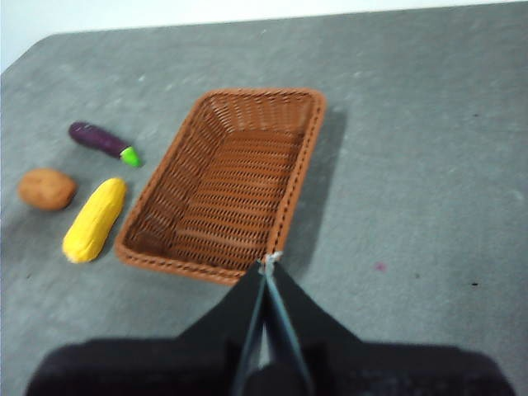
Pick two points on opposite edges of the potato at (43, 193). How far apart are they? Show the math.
True size ≈ 6.1 cm
Edges: (37, 207), (56, 170)
Size in pixels = √((56 - 37)² + (207 - 170)²) = 42 px
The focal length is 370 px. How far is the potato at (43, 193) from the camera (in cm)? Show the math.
Depth = focal length × true size / size in pixels = 370 × 6.1 / 42 = 53.7 cm
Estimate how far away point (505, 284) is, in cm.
36.2
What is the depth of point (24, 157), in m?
0.66
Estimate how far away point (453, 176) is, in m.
0.45
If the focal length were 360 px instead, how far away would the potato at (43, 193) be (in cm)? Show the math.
Depth = focal length × true size / size in pixels = 360 × 6.1 / 42 = 52.3 cm
